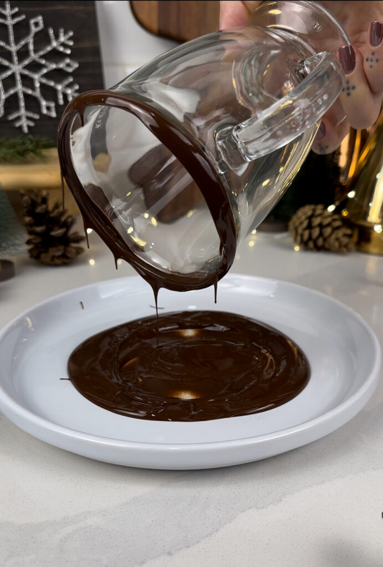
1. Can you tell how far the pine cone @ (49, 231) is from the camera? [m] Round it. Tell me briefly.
Roughly 0.67 m from the viewpoint.
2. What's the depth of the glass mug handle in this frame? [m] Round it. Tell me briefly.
That's 0.38 m.
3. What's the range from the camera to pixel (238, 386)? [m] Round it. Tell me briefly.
Roughly 0.46 m.
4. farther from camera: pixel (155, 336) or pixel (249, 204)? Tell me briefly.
pixel (155, 336)
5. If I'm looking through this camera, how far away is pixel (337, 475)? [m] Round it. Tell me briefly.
About 0.40 m.
